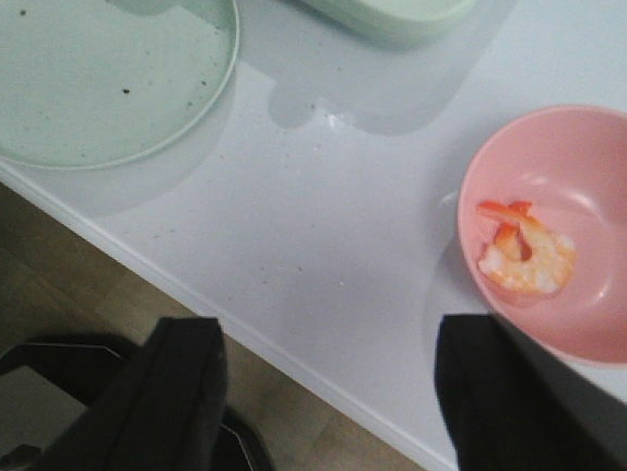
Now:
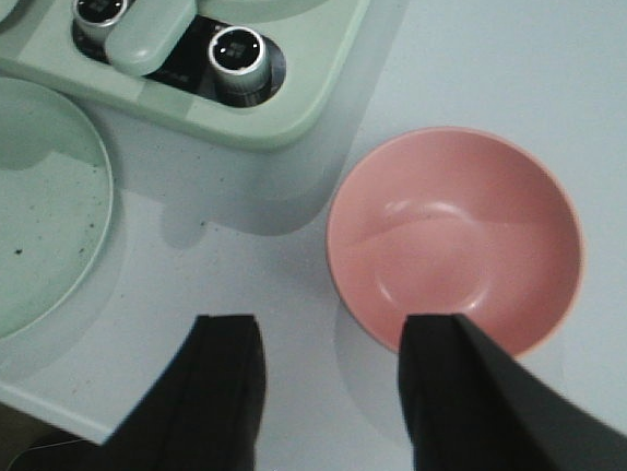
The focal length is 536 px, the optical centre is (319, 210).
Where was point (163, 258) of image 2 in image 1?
[266, 132]
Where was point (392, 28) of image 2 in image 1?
out of view
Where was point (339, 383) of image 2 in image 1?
[422, 291]
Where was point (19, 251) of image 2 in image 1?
[126, 91]
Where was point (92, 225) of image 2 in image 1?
[204, 83]
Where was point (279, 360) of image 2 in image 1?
[365, 255]
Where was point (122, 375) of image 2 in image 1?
[207, 232]
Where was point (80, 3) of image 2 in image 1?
out of view
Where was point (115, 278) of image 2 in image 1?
[215, 139]
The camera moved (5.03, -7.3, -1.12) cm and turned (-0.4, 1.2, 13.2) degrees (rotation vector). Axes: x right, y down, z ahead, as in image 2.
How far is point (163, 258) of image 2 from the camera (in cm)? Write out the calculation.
In image 1: (266, 132)
Lens distortion: small
Corrected for the turn = (266, 132) rotated by (0.4, -1.2, -13.2) degrees = (238, 144)
Disparity in y = 144 - 258 = -114 px
Pixels from centre = 144 - 210 = -66 px
Depth = (focal length * move down - pixels from centre * move ahead) / disparity = (536 * (-7.3) - (-66) * (-1.12)) / (-114) = (-3912.8 - 73.92) / (-114) = -3986.72 / (-114) = 35.0 cm
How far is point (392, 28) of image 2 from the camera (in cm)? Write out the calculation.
In image 1: out of view, so can't triangulate
Depth by eye: about 40.1 cm
